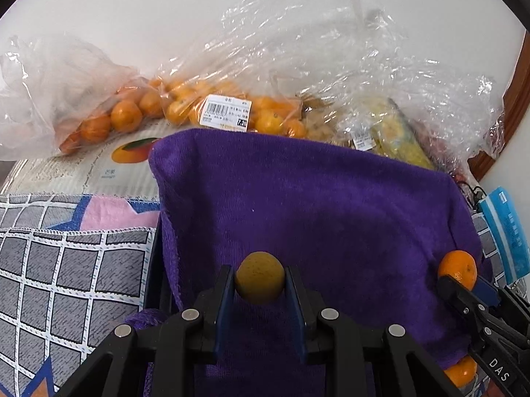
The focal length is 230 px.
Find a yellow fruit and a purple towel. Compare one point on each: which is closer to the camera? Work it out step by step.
Yellow fruit: pixel (259, 281), depth ≈ 10.7 cm
Purple towel: pixel (367, 227), depth ≈ 18.9 cm
Compare the depths: 10.7 < 18.9
Closer: yellow fruit
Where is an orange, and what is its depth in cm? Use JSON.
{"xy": [127, 116], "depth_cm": 20.9}
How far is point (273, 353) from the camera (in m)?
0.12
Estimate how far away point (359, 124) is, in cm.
22.6
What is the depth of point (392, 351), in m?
0.05
